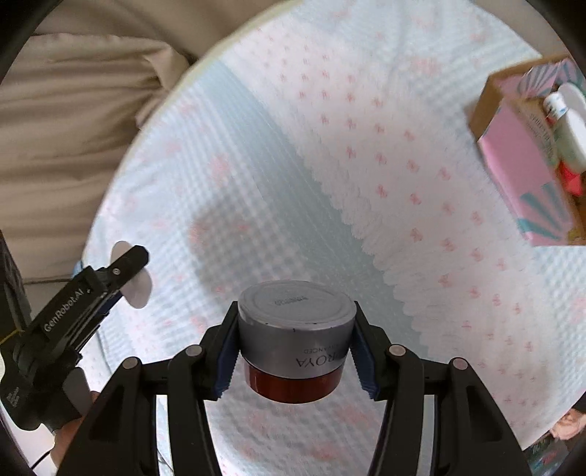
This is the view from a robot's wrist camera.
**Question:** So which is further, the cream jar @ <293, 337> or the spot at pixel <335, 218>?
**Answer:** Ranking the cream jar @ <293, 337> and the spot at pixel <335, 218> by depth, the farther comes out as the spot at pixel <335, 218>.

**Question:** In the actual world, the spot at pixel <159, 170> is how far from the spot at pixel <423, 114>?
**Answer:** The spot at pixel <423, 114> lies at a distance from the spot at pixel <159, 170> of about 47.8 centimeters.

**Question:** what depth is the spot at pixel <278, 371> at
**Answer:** Relative to the camera, the spot at pixel <278, 371> sits at a depth of 8.4 centimeters.

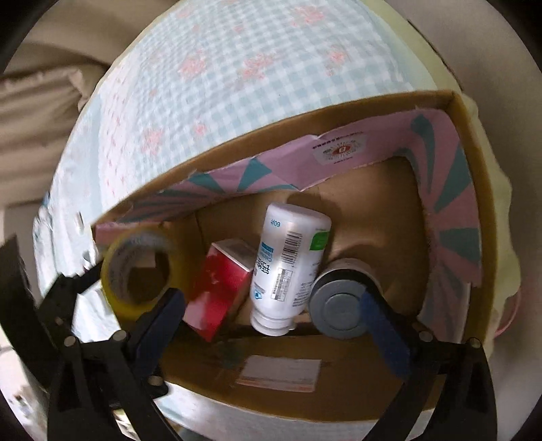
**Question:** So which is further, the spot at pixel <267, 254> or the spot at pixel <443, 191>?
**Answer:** Ranking the spot at pixel <267, 254> and the spot at pixel <443, 191> by depth, the farther comes out as the spot at pixel <267, 254>.

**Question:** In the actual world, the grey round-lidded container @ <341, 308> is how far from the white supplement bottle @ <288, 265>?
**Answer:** The white supplement bottle @ <288, 265> lies at a distance from the grey round-lidded container @ <341, 308> of about 4.5 centimeters.

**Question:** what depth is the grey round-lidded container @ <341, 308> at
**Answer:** Relative to the camera, the grey round-lidded container @ <341, 308> sits at a depth of 12.0 centimeters.

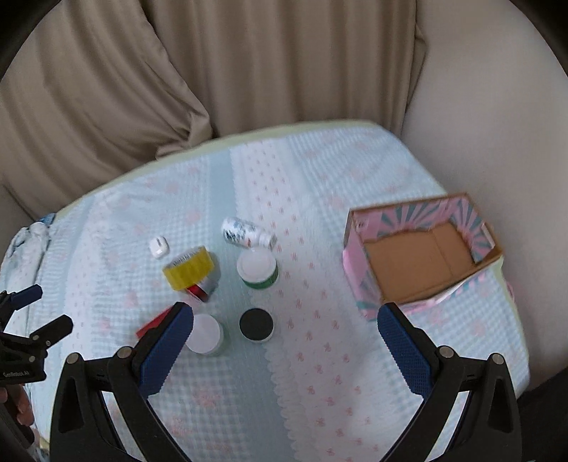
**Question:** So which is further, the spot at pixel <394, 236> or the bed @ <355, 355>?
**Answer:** Ranking the spot at pixel <394, 236> and the bed @ <355, 355> by depth, the farther comes out as the spot at pixel <394, 236>.

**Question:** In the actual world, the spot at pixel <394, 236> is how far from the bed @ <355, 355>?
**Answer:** The bed @ <355, 355> lies at a distance from the spot at pixel <394, 236> of about 24.7 centimeters.

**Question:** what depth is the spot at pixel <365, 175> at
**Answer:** Relative to the camera, the spot at pixel <365, 175> sits at a depth of 52.5 centimeters.

